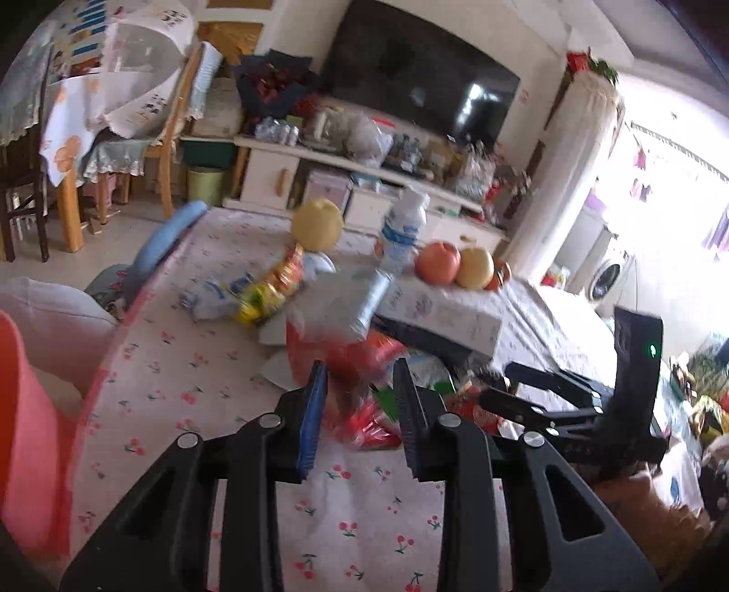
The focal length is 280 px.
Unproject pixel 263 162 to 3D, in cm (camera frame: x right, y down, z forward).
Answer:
(-46.7, -65.0, 117.6)

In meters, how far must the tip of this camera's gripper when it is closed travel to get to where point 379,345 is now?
0.10

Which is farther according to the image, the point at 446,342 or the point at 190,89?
the point at 190,89

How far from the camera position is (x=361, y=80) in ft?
3.93

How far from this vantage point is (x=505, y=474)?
0.201 ft

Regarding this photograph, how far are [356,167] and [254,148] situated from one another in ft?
1.69

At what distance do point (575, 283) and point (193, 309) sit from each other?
2.73m

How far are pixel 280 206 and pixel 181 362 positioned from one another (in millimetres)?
1274

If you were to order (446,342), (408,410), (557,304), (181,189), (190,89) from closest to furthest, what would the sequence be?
(408,410), (446,342), (557,304), (190,89), (181,189)

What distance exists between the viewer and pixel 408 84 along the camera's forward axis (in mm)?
1246

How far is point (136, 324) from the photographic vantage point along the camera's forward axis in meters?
0.20

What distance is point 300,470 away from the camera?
2.44 inches

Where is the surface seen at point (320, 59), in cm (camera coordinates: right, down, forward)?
(-21.7, -128.7, 109.0)

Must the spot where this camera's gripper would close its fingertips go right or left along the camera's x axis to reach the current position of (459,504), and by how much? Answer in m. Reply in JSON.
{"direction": "right", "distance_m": 0.021}

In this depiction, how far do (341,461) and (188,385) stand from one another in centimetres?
13.3

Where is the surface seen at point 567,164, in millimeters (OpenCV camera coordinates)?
(1379, -883, 1317)

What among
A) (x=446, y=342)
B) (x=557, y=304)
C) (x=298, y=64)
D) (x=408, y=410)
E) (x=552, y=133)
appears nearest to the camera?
(x=408, y=410)

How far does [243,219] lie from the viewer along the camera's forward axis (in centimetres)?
42.8

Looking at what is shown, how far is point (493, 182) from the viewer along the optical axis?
5.067ft

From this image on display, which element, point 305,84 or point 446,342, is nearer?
point 446,342

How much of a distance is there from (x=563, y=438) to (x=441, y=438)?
11.3 centimetres

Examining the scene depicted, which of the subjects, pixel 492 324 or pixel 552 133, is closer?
pixel 492 324

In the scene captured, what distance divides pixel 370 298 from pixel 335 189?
119.2 cm

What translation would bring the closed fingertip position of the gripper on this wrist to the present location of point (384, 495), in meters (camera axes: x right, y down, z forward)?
(0.018, 0.110, 0.036)

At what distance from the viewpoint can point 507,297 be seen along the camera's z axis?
531 millimetres

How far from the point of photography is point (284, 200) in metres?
1.32

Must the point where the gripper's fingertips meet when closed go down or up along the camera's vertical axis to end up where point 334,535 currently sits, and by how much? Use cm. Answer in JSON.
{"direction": "down", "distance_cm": 12.0}
